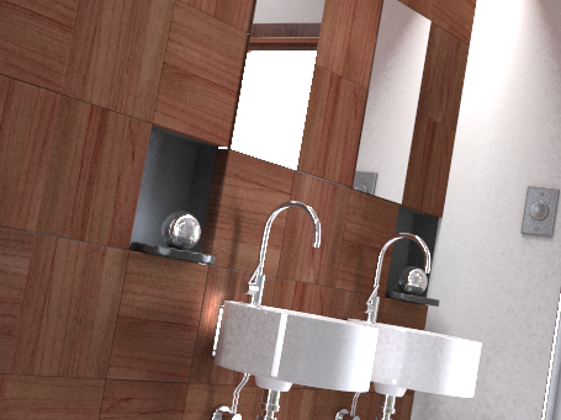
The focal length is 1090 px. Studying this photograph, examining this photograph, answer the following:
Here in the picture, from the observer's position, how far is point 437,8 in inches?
47.3

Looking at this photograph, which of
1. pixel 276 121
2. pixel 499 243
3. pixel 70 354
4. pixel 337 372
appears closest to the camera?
pixel 499 243

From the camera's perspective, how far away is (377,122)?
1.22m

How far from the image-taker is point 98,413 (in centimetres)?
139

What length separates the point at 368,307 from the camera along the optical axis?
1194 mm

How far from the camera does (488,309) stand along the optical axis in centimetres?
112

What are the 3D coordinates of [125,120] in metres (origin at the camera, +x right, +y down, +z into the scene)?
(-0.21, -0.12, 1.45)

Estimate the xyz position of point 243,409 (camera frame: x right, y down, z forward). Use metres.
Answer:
(-0.04, 0.23, 1.27)

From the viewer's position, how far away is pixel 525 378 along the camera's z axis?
1082 mm

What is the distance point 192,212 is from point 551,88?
0.47 meters

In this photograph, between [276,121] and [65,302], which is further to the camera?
[65,302]

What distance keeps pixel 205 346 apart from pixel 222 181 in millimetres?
201

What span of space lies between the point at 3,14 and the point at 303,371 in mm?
768

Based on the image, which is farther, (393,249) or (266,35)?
(266,35)

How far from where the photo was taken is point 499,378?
43.2 inches

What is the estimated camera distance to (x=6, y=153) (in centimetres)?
158

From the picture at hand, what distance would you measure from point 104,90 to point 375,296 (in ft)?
1.70

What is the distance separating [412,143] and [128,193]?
414 mm

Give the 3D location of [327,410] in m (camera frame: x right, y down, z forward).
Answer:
(0.05, 0.22, 1.20)

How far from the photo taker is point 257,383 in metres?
1.26

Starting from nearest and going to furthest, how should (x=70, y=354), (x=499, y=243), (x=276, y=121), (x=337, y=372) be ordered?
1. (x=499, y=243)
2. (x=337, y=372)
3. (x=276, y=121)
4. (x=70, y=354)

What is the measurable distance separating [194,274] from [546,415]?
47cm

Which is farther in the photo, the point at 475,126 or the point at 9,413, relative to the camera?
the point at 9,413
